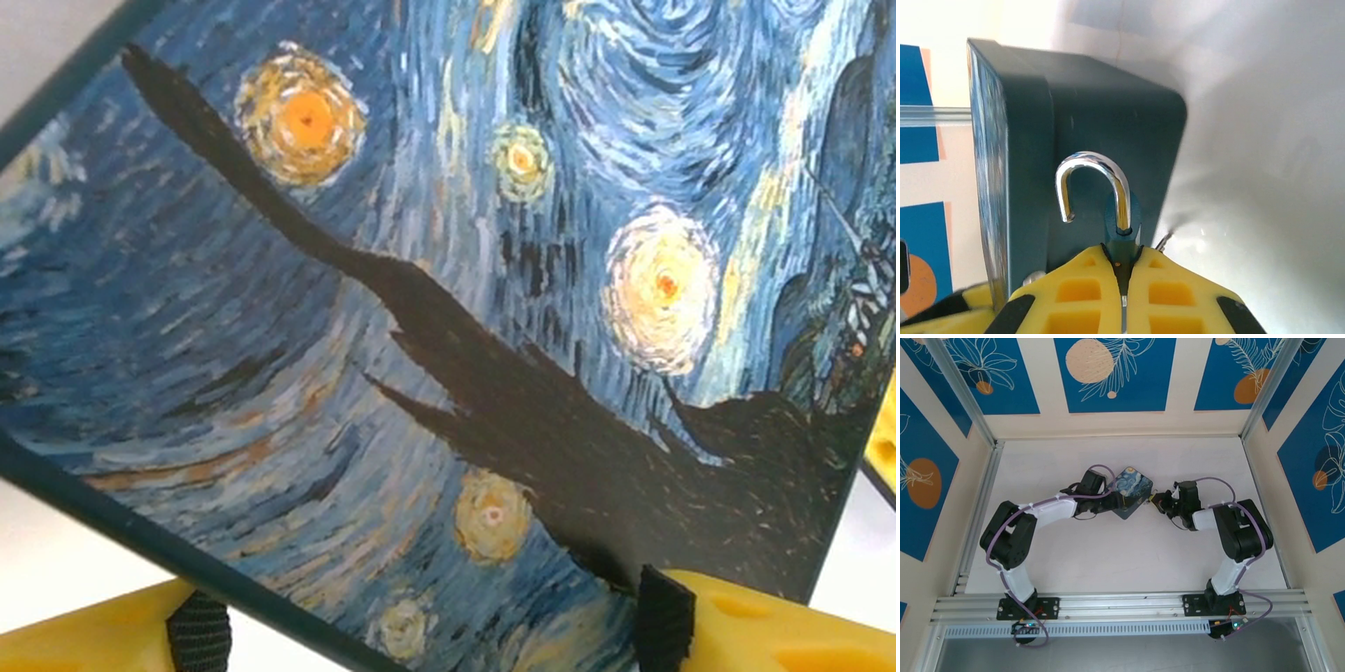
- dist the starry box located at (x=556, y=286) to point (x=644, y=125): 2.6 cm
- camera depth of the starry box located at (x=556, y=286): 8.1 cm
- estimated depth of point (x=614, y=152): 8.6 cm
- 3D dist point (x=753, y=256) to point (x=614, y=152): 3.5 cm
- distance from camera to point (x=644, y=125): 9.0 cm
